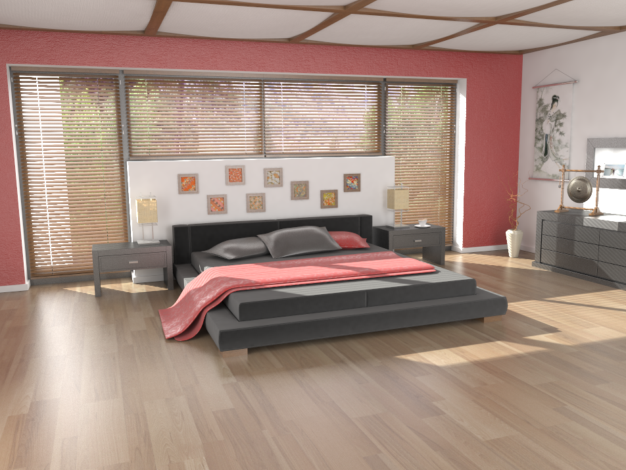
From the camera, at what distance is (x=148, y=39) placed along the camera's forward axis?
18.5 ft

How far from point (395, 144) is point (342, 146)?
0.69 meters

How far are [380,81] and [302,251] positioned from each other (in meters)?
2.49

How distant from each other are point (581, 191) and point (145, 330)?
4475 millimetres

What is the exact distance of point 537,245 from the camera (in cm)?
632

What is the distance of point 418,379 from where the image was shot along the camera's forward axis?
10.9 feet

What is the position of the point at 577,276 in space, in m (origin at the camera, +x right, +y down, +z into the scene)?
(2.62, 0.41, 5.79)

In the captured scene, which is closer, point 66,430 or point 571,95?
point 66,430

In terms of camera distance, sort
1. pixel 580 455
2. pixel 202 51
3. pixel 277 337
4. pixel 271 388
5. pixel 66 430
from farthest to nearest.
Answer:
pixel 202 51
pixel 277 337
pixel 271 388
pixel 66 430
pixel 580 455

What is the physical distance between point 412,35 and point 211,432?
162 inches

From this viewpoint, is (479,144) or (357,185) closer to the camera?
(357,185)

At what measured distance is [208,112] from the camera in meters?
6.17

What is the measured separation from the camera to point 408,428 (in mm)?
2740

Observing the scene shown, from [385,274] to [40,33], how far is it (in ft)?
12.5

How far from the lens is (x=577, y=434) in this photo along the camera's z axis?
2.67m

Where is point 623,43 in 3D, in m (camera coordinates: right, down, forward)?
(3.08, -1.90, 5.81)

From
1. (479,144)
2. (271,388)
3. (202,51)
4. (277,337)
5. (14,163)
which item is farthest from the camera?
(479,144)

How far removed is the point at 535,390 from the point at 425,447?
920mm

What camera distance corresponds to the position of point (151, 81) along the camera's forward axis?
5882mm

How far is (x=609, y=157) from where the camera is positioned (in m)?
6.29

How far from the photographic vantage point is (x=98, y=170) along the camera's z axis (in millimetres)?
5819

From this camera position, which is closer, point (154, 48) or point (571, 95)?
point (154, 48)

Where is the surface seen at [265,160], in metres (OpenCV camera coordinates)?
(-0.50, -0.78, 6.11)
